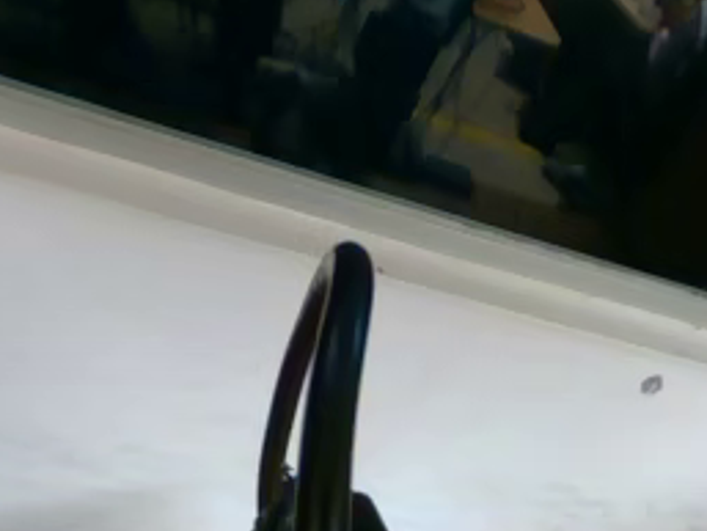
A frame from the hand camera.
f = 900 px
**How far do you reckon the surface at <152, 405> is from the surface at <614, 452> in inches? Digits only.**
14

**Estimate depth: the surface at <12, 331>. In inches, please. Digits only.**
23

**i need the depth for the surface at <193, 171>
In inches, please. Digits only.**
21

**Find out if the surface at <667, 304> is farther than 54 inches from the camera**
Nope

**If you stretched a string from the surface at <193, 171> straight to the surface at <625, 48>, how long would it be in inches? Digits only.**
12

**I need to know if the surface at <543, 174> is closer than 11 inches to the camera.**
Nope

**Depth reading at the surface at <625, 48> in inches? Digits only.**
24

